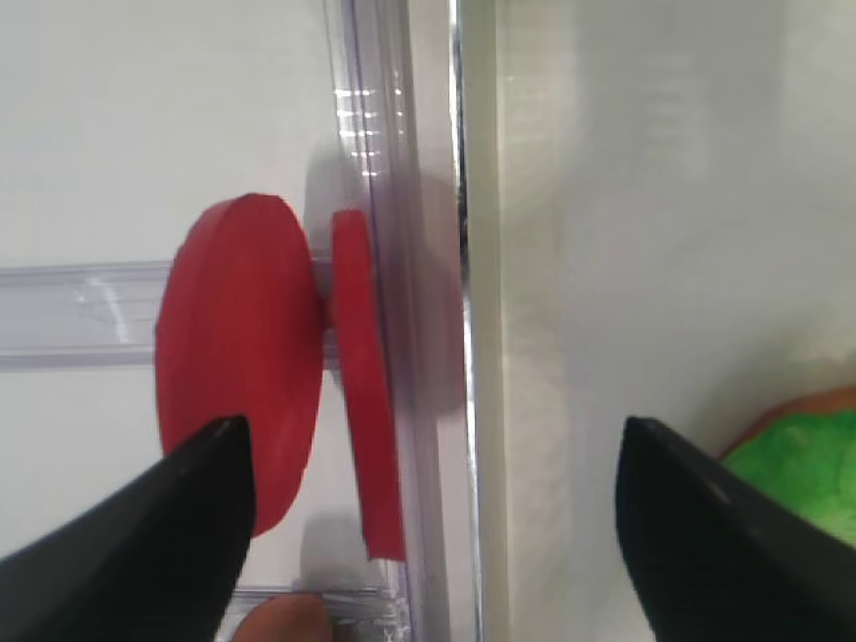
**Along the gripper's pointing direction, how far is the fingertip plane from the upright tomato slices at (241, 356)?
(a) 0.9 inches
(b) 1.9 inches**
a

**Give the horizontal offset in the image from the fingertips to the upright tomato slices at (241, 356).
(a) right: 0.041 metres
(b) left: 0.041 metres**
b

